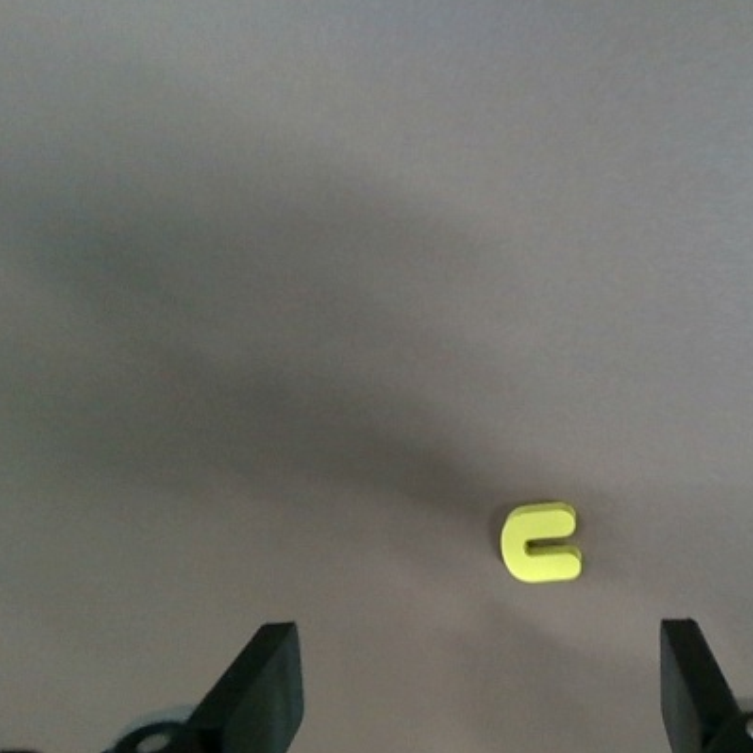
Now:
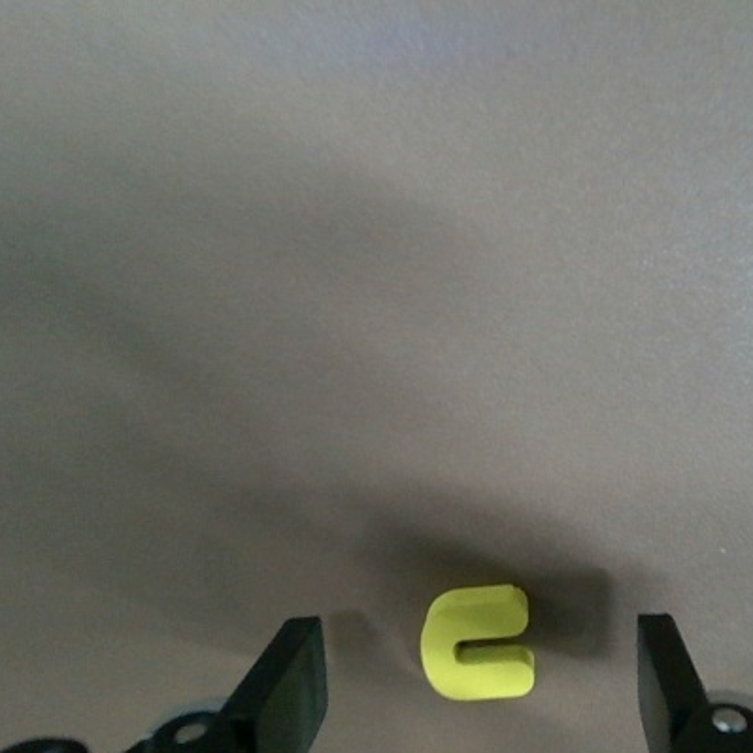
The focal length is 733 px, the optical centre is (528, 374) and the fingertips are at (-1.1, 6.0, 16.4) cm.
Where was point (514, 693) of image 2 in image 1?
[566, 577]
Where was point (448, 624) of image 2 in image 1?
[520, 528]
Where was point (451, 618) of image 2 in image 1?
[523, 524]
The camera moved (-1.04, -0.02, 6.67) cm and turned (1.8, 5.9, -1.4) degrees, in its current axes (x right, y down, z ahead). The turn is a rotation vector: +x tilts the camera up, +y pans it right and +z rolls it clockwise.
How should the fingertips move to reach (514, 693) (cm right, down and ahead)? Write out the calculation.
Same point in image 1: (566, 577)
Lens distortion: small
Corrected for the turn = (566, 577) rotated by (-1.8, -5.9, 1.4) degrees = (485, 602)
Parallax in y = 602 − 693 = -91 px
Pixels from centre = 602 − 374 = 228 px
Depth = (focal length × move down − pixels from centre × move ahead) ÷ parallax = (733 × (-0.02) − 228 × 6.67) ÷ (-91) = (-14.66 − 1520.76) ÷ (-91) = -1535.42 ÷ (-91) = 16.9 cm
Right of the camera = (x − centre x) × depth ÷ focal length = (514 − 528) × 16.9 ÷ 733 = -0.3 cm
Down from the camera = (y − centre y) × depth ÷ focal length = (693 − 374) × 16.9 ÷ 733 = 7.4 cm
Offset = (right, down, depth) − fingertips = (-0.3, 7.4, 16.9) − (-1.1, 6.0, 16.4) = (0.8, 1.4, 0.5) cm
Between the fingers? maybe
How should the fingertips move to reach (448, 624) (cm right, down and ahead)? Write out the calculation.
Same point in image 1: (520, 528)
Lens distortion: small
Corrected for the turn = (520, 528) rotated by (-1.8, -5.9, 1.4) degrees = (440, 552)
Parallax in y = 552 − 624 = -72 px
Pixels from centre = 552 − 374 = 178 px
Depth = (focal length × move down − pixels from centre × move ahead) ÷ parallax = (733 × (-0.02) − 178 × 6.67) ÷ (-72) = (-14.66 − 1187.26) ÷ (-72) = -1201.92 ÷ (-72) = 16.7 cm
Right of the camera = (x − centre x) × depth ÷ focal length = (448 − 528) × 16.7 ÷ 733 = -1.8 cm
Down from the camera = (y − centre y) × depth ÷ focal length = (624 − 374) × 16.7 ÷ 733 = 5.7 cm
Offset = (right, down, depth) − fingertips = (-1.8, 5.7, 16.7) − (-1.1, 6.0, 16.4) = (-0.7, -0.3, 0.3) cm
Between the fingers? yes
